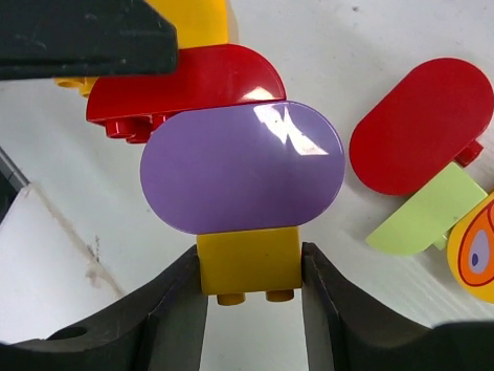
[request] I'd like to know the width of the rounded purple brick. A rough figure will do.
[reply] About 37 mm
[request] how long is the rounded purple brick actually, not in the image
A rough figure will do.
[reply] About 61 mm
